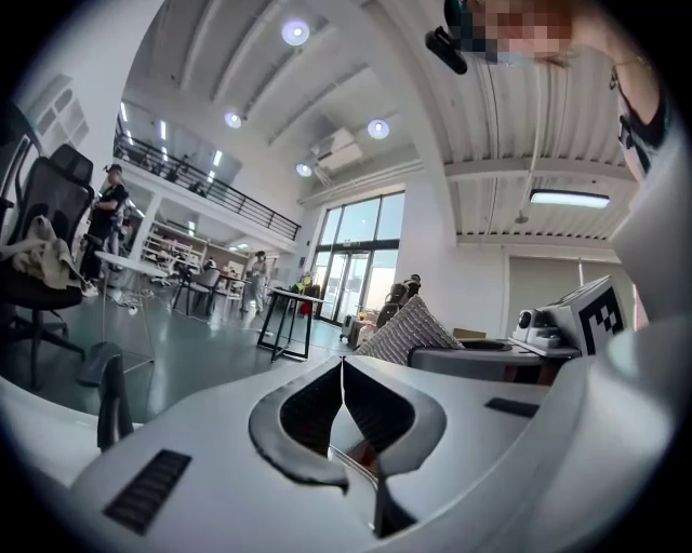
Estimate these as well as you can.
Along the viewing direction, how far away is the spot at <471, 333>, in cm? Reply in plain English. Looking through the camera, the spot at <471, 333> is about 248.8 cm away.
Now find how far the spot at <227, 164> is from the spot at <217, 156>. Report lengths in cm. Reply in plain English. The 3D distance between the spot at <217, 156> and the spot at <227, 164> comes to 50.3 cm.
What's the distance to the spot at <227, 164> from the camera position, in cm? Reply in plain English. Measured from the camera, the spot at <227, 164> is 470.9 cm away.
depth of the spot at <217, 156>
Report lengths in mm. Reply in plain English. The spot at <217, 156> is at a depth of 4312 mm.
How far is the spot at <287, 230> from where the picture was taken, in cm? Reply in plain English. The estimated depth of the spot at <287, 230> from the camera is 668.0 cm.
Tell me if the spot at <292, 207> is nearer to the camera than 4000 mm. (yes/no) No.
